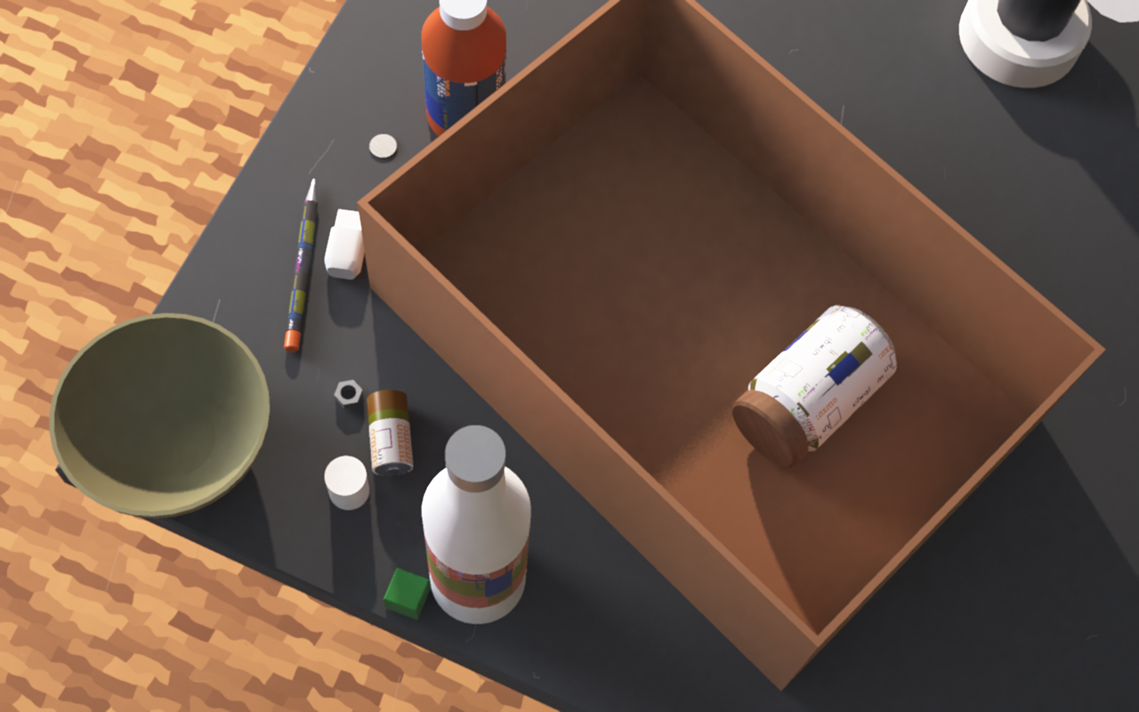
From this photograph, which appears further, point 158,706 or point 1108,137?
point 158,706

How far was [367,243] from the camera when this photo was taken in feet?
3.316

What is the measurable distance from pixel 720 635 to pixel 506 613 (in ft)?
0.441

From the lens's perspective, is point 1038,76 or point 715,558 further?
point 1038,76

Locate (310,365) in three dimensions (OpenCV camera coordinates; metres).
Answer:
(-0.172, 0.006, 1.053)

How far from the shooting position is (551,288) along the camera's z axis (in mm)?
1080

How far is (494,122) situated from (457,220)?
0.315 ft

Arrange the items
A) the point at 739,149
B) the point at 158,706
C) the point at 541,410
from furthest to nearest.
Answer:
the point at 158,706
the point at 739,149
the point at 541,410

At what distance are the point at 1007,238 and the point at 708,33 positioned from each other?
0.862ft

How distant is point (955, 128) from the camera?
1.150 meters

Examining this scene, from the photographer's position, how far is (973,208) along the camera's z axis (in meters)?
1.124

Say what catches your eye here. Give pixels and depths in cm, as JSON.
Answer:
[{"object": "pen", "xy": [302, 271], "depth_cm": 106.9}, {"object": "cap", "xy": [347, 482], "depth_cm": 99.0}]

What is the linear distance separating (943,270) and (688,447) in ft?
0.657

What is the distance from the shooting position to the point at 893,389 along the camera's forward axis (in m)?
1.063

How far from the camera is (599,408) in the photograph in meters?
1.047

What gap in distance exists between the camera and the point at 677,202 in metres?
1.111

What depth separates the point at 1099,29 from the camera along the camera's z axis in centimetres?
119.0

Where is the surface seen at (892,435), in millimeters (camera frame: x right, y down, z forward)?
(213, 53, 1050)
